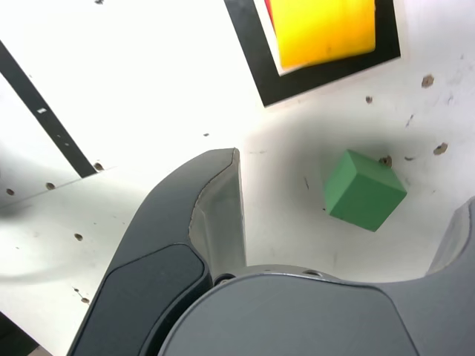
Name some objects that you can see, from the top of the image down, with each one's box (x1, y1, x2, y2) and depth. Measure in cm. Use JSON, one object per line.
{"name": "yellow block", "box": [271, 0, 376, 68], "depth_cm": 12.2}
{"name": "green cube", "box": [324, 151, 407, 231], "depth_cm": 20.3}

